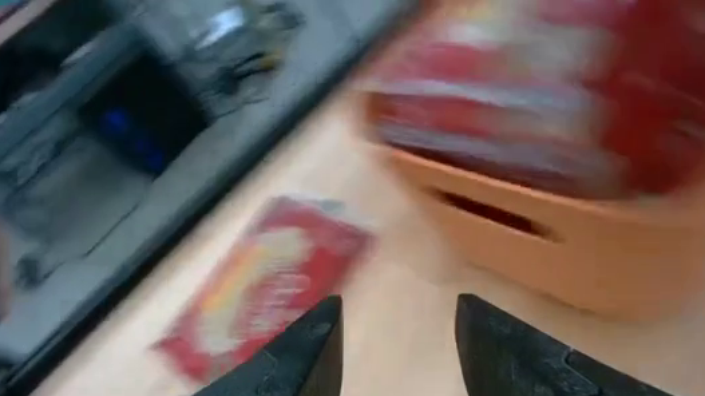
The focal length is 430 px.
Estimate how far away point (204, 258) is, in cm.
40.0
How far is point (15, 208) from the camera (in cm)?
241.5
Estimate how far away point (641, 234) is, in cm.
14.7
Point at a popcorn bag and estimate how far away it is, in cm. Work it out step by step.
Position in the image: (293, 258)
Opposite edges: (193, 378), (336, 206)
Size in the image = sqrt((336 - 193)^2 + (378 - 206)^2) = 224 px
Actual size ≈ 16.9 cm
Depth = focal length * actual size / size in the image = 430 * 16.9 / 224 = 32.4 cm
